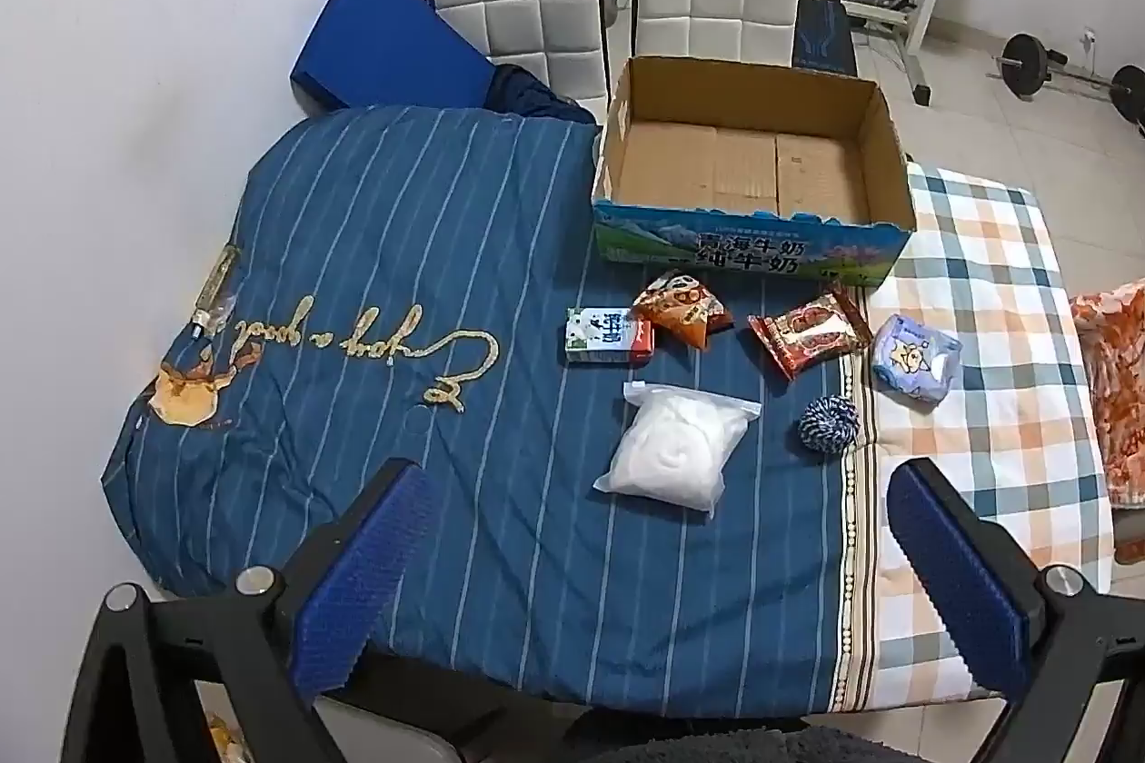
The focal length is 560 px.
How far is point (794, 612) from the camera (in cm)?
43.4
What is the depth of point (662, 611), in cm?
43.8
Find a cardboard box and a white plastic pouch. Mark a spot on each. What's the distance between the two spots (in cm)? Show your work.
Cardboard box: at (745, 166), depth ≈ 70.3 cm
White plastic pouch: at (675, 450), depth ≈ 47.1 cm
Gap across the image ≈ 31.7 cm
Depth gap = 70.3 - 47.1 = 23.2 cm
Distance = √(gap across the image² + depth gap²) = √(31.7² + 23.2²) = 39.3 cm
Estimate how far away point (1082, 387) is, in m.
0.535
